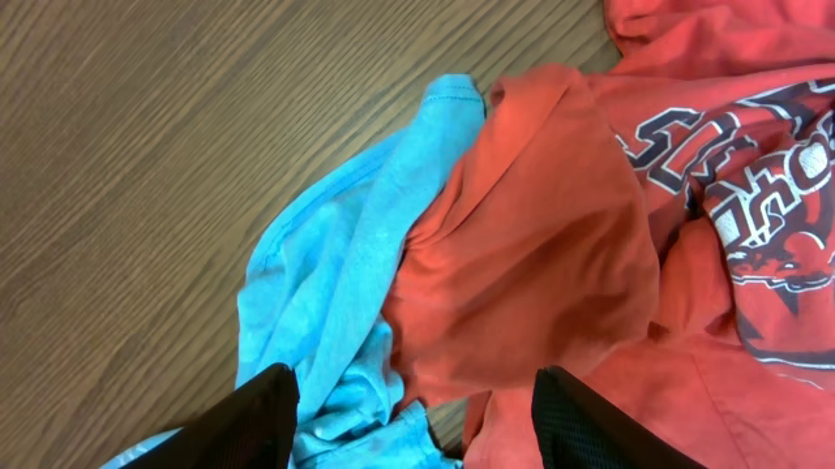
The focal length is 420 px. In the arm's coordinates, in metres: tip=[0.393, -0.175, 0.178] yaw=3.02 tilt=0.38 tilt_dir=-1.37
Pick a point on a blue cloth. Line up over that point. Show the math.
Blue cloth: at (326, 255)
Where the gripper would land: (447, 278)
Error right in the picture ≈ -0.073 m
Error up in the picture ≈ 0.009 m
Picture right, in the arm's axes = (cos(yaw), sin(yaw)) = (cos(3.02), sin(3.02)) = (-0.993, 0.121)
Picture up, in the arm's axes = (-sin(yaw), cos(yaw)) = (-0.121, -0.993)
Move = error right · picture right + error up · picture up = -0.073 · (-0.993, 0.121) + 0.009 · (-0.121, -0.993) = (0.071, -0.018) m
Target = tip + move = (0.393, -0.175) + (0.071, -0.018) = (0.464, -0.193) m
Distance to move = √(0.071² + (-0.018)²) = 0.073 m
Lined up to begin with (within 0.02 m)? 0.073 ≥ 0.02, so no
